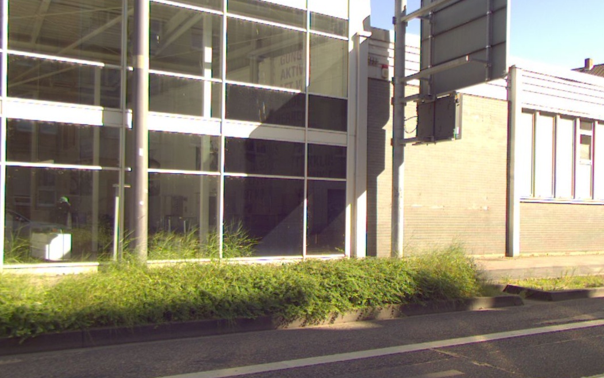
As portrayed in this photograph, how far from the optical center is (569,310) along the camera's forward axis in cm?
866

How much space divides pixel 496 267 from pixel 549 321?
5.42m

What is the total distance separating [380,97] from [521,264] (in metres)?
5.43

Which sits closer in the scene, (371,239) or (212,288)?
(212,288)

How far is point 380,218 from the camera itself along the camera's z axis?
15.0 meters

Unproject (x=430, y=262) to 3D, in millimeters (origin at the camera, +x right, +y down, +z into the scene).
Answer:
(2132, 1165, 9383)

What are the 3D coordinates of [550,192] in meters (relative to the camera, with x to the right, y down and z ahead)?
(8.15, 0.11, 18.57)

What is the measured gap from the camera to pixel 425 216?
15.8 meters

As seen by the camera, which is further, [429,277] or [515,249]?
[515,249]

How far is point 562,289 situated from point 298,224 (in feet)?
19.7

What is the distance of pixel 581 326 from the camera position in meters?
7.31

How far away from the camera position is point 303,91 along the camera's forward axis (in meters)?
13.7

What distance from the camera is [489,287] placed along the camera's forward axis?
9878 millimetres

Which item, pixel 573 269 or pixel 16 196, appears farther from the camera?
pixel 16 196

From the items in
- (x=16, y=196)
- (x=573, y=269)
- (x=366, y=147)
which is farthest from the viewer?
(x=16, y=196)

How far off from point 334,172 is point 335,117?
142cm

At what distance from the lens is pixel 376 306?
8.34 metres

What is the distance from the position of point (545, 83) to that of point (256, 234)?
423 inches

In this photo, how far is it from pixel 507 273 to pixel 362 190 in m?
4.41

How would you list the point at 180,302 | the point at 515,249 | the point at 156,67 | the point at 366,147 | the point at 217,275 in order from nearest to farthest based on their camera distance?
the point at 180,302 < the point at 217,275 < the point at 156,67 < the point at 366,147 < the point at 515,249

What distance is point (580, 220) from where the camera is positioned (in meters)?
19.4

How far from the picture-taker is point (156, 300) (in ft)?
22.7

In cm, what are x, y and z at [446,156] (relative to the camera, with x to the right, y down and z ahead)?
(414, -90, 1620)
